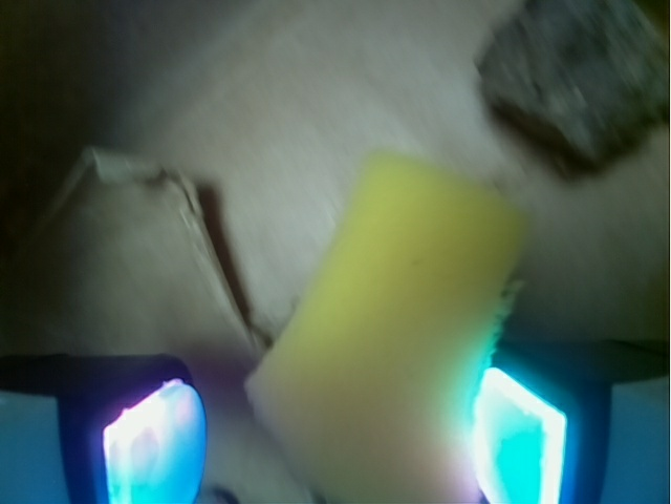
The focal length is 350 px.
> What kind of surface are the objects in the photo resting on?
They are resting on a pale, beige surface that is dimly lit.
> camera to the surface at <149, 126> longer than camera to the surface at <607, 224>?
Yes
> The green sponge located at <398, 315> or the spot located at <571, 79>: which one is farther away from the camera?
The green sponge
> Distance between the spot located at <571, 79> and the green sponge located at <398, 315> please
Use cm.
5.3 cm
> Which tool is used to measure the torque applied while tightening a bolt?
A torque wrench
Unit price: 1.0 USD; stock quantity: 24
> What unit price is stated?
1.0 USD
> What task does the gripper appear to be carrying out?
The gripper appears to be picking up or positioning itself around a block-shaped object.
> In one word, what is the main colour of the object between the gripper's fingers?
Yellow
> What is the depth value of the surface at <158, 328>, in cm?
9.2 cm
